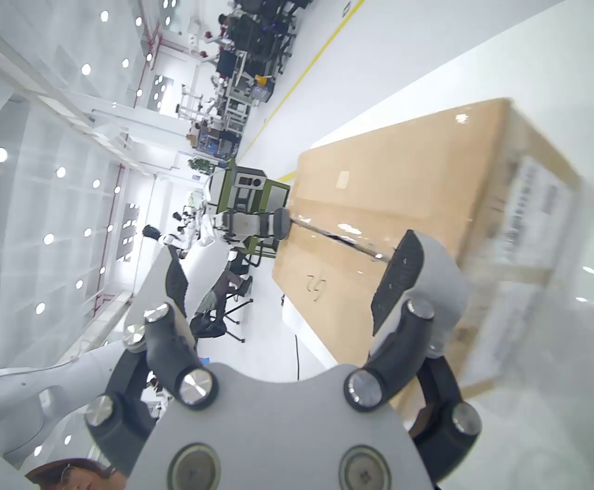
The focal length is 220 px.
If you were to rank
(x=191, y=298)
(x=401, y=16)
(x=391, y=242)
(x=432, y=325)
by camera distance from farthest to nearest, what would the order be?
(x=401, y=16) → (x=191, y=298) → (x=391, y=242) → (x=432, y=325)

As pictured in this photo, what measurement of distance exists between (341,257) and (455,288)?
17.2cm

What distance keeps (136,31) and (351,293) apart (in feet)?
28.276

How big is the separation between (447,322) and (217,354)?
4309 millimetres

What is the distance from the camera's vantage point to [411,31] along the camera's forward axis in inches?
46.92

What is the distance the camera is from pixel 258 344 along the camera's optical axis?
2.353m

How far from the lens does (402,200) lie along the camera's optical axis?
181 millimetres

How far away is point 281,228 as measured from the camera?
0.399 m

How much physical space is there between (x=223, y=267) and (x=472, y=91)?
0.555 metres

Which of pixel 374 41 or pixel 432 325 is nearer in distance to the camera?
pixel 432 325

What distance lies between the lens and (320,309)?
26.8 cm

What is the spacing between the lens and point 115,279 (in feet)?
19.894

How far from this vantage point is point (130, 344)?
7.2cm

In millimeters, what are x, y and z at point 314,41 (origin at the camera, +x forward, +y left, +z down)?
(2606, -306, -2349)

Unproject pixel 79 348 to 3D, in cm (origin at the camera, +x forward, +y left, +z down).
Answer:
(473.4, 487.7, 272.0)

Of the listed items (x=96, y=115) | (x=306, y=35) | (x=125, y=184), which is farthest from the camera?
(x=125, y=184)

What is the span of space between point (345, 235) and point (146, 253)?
7215 millimetres

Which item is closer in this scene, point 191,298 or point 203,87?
point 191,298

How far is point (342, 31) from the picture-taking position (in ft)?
6.489

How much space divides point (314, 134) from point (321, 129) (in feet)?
0.357

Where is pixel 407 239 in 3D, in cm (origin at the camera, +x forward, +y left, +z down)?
(9.3, -5.1, 0.3)

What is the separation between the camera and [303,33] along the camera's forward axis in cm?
306.2
